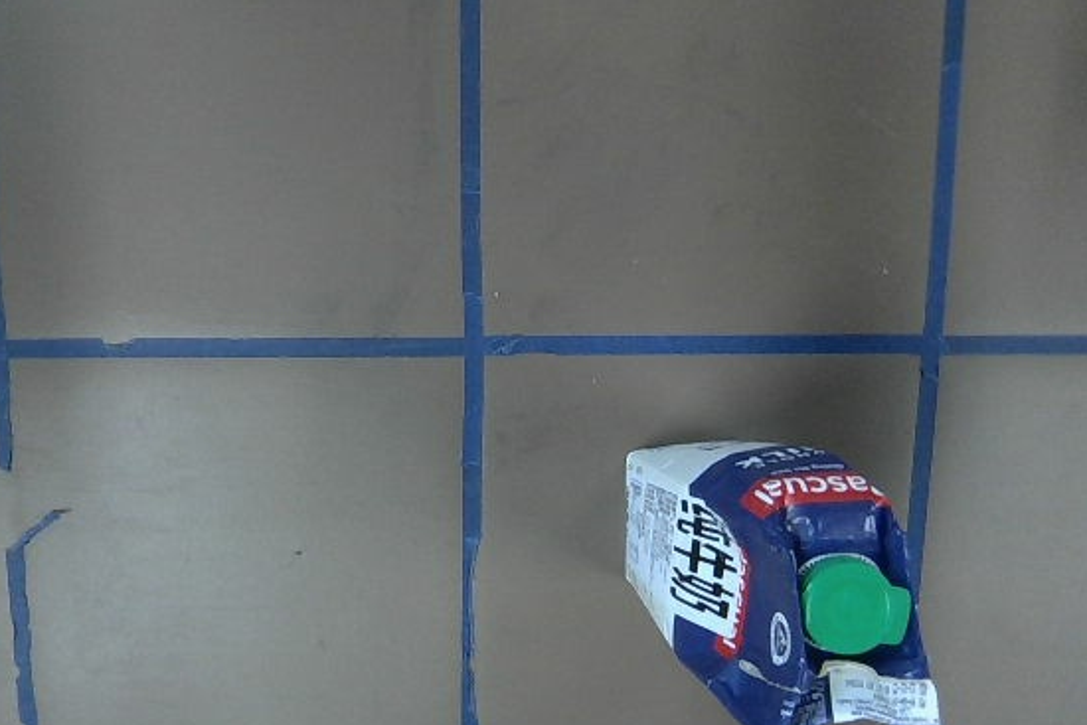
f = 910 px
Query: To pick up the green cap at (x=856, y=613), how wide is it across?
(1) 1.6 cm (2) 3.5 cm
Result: (2)
